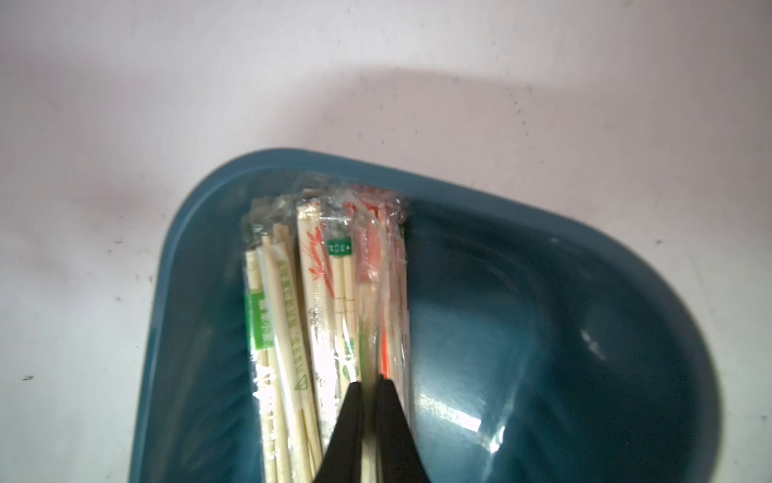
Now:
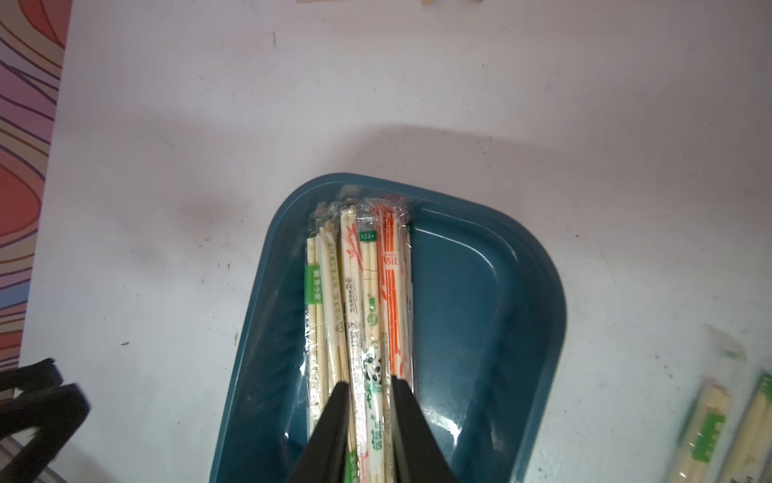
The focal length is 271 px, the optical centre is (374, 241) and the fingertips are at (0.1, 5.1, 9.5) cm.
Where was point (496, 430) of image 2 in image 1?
out of view
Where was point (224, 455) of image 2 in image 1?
out of view
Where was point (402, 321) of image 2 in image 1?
[395, 371]
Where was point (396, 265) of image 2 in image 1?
[384, 292]
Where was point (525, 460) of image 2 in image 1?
out of view
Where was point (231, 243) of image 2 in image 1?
[151, 247]
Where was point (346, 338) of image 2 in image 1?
[314, 398]
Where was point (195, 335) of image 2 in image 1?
[115, 369]
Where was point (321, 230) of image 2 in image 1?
[264, 240]
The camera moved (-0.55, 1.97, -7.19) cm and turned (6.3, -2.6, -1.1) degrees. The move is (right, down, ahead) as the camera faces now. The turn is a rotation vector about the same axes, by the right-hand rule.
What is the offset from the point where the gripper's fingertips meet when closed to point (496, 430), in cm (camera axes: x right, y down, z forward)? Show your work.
Same point in image 1: out of view, so can't triangulate
Estimated depth: about 16.2 cm
Right of the camera: about 7.3 cm
Down from the camera: about 10.6 cm
Offset = (right, down, depth) - fingertips = (7.3, 10.6, 16.2) - (0.1, 5.1, 9.5) = (7.2, 5.5, 6.7) cm
Would the fingertips close on that exact spot? no
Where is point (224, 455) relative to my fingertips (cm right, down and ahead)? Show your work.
Same point in image 1: out of view, so can't triangulate
Estimated depth: about 18.4 cm
Right of the camera: about -10.2 cm
Down from the camera: about 13.6 cm
Offset = (right, down, depth) - fingertips = (-10.2, 13.6, 18.4) - (0.1, 5.1, 9.5) = (-10.3, 8.5, 8.9) cm
Would the fingertips close on that exact spot? no
